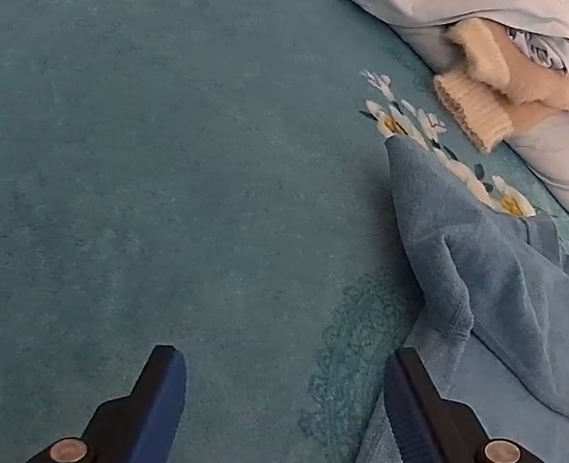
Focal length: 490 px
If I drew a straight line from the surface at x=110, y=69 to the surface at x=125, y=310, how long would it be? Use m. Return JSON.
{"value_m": 0.13}
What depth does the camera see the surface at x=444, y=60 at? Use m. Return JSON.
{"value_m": 0.42}
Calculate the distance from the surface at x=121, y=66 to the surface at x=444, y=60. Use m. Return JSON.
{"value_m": 0.31}
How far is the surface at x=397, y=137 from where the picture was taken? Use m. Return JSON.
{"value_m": 0.28}
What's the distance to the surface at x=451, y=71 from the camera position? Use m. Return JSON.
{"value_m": 0.41}
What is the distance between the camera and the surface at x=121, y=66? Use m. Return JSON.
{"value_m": 0.23}
